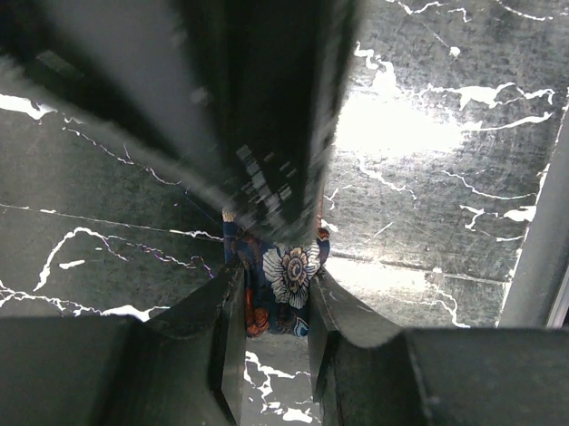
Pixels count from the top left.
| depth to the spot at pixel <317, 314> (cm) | 9.7 |
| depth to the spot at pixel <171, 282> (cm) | 15.8 |
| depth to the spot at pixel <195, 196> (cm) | 14.9 |
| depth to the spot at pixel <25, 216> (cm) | 14.9 |
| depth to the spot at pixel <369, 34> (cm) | 13.9 |
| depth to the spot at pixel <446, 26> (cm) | 13.9 |
